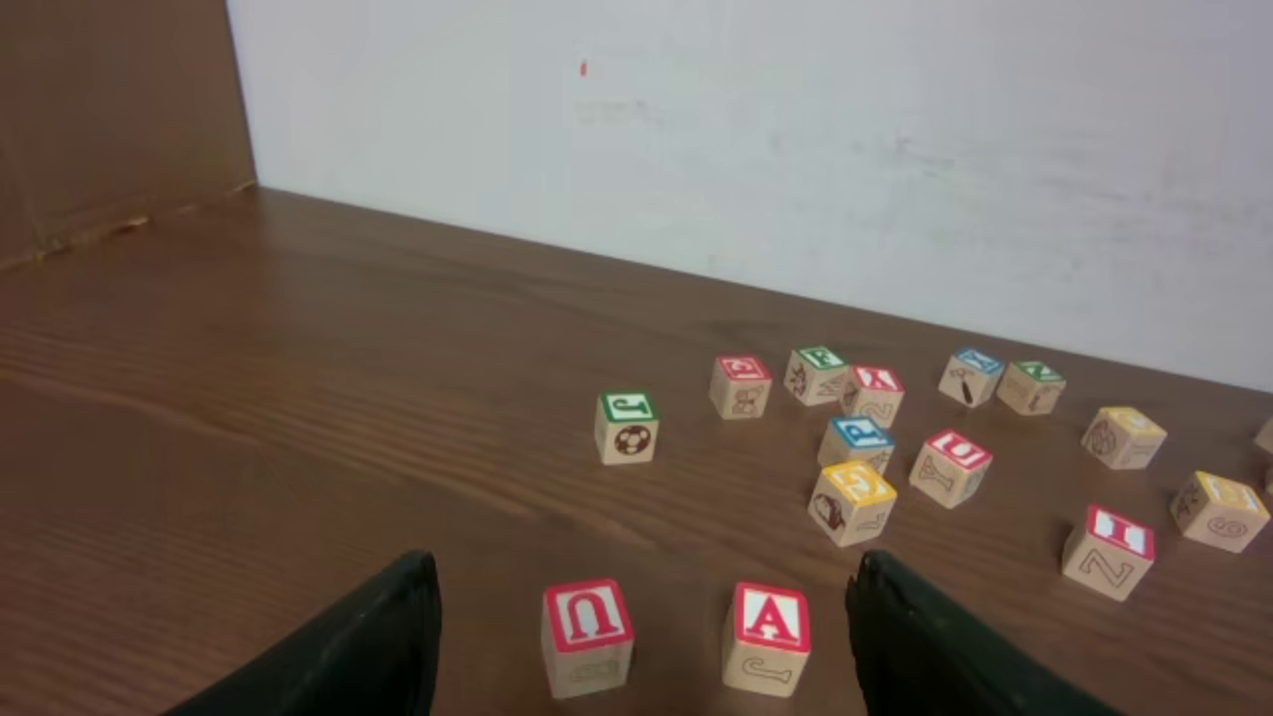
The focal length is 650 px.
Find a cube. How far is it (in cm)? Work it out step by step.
Position in the image: (1218, 508)
Endpoints: (1209, 544), (1230, 480)
Size in pixels = √((1230 − 1209)² + (544 − 480)²) = 67 px
Physical size ≈ 4.0 cm
Depth = focal length × physical size ÷ size in pixels = 650 × 4.0 ÷ 67 = 38.8 cm
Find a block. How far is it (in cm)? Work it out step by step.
Position in the image: (1106, 555)
Endpoints: (1093, 587), (1125, 518)
Size in pixels = √((1125 − 1093)² + (587 − 518)²) = 76 px
Physical size ≈ 4.0 cm
Depth = focal length × physical size ÷ size in pixels = 650 × 4.0 ÷ 76 = 34.2 cm
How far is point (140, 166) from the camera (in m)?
0.57
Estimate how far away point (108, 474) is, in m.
0.32
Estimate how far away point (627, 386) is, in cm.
44.6
